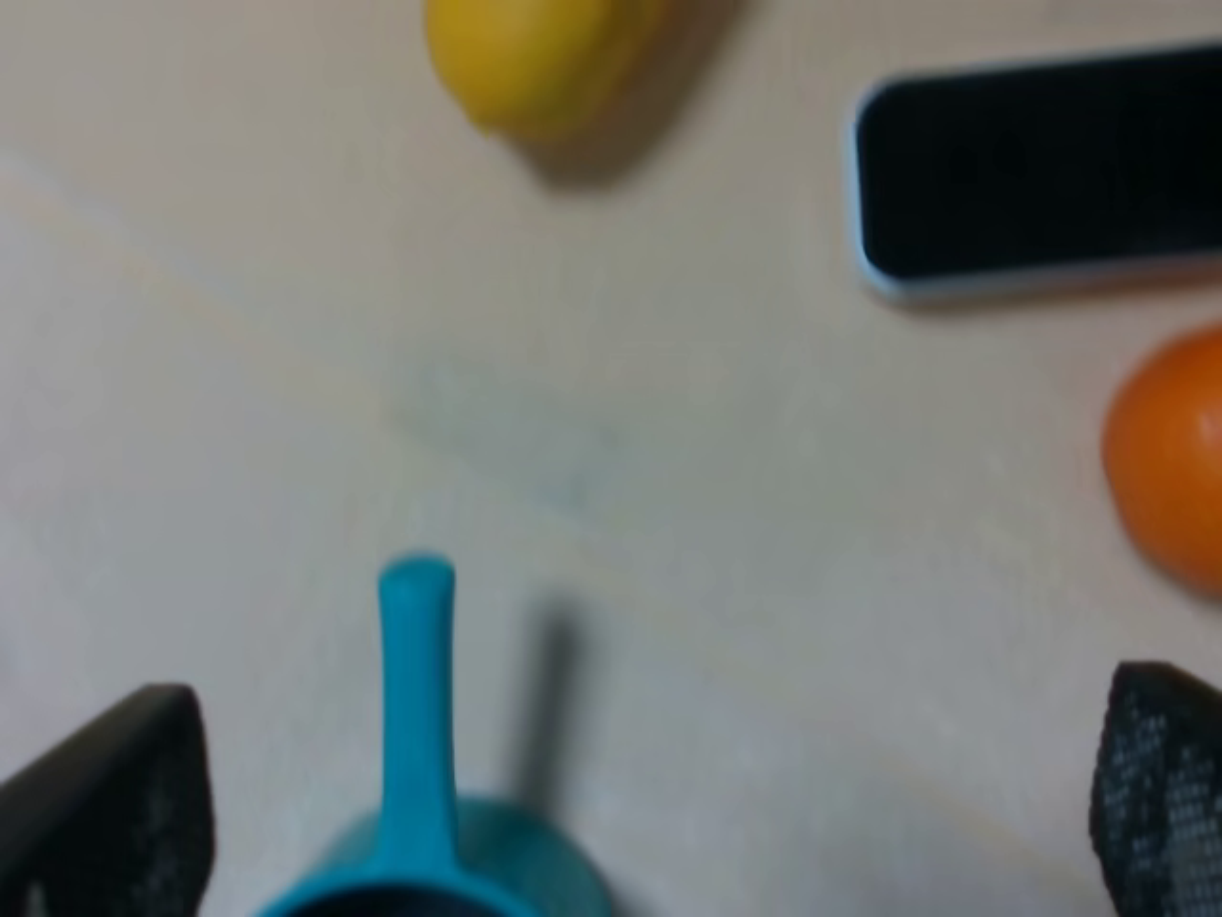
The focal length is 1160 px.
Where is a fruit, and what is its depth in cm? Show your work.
Location: (1165, 425)
Edge pixels: (1162, 352), (1162, 566)
Span in the image = 566 − 352 = 214 px
Actual span ≈ 5.6 cm
Distance = focal length × actual span ÷ span in the image = 1160 × 5.6 ÷ 214 = 30.4 cm
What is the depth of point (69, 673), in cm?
36.5
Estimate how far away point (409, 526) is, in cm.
35.1
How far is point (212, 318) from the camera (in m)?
0.348
